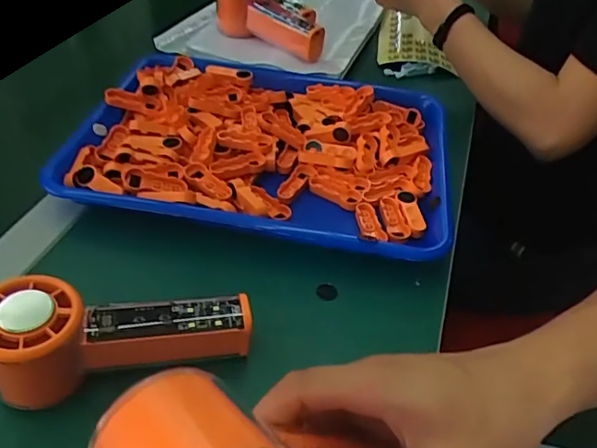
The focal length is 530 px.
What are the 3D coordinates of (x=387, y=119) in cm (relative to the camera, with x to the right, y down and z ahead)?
(8.8, -10.4, 53.0)

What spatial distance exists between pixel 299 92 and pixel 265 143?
110mm

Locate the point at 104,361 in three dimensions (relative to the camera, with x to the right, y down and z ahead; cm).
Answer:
(-11.4, 8.1, 31.2)

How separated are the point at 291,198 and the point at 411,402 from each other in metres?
0.260

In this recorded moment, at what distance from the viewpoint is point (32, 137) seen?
1027 mm

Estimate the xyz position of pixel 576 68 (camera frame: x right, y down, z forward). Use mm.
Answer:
(271, -151, 519)

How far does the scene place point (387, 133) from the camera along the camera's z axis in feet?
1.668

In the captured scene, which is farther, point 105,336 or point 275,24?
point 275,24

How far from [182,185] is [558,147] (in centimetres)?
37.5

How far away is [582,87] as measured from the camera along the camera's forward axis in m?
0.505

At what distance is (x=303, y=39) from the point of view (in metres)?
0.606

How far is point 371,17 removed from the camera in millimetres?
791

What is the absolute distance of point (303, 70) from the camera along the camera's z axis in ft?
1.942

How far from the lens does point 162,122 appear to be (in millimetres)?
475

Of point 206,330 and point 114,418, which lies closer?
point 114,418

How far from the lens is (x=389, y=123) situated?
1.704ft

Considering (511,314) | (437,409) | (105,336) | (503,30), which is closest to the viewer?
(437,409)

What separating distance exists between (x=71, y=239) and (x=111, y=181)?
0.180 feet

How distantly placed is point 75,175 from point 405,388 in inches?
12.69

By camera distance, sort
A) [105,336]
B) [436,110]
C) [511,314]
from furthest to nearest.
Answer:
[511,314], [436,110], [105,336]

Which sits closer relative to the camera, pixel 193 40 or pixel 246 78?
pixel 246 78

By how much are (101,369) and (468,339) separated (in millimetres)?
564

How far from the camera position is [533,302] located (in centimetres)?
73.7
